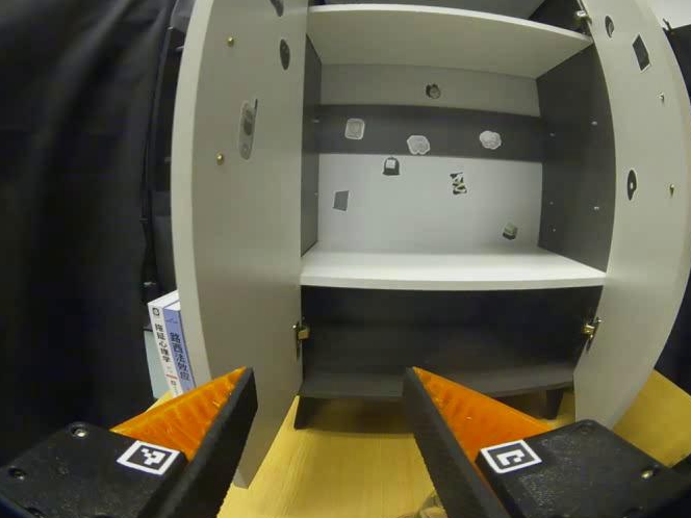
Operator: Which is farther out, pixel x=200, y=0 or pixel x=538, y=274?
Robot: pixel x=538, y=274
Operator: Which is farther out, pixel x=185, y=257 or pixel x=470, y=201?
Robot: pixel x=470, y=201
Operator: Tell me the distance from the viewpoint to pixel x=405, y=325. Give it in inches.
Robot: about 26.7 inches
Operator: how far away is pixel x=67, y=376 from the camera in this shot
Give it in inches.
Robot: about 21.5 inches
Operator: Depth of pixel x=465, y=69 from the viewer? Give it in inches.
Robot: about 22.5 inches
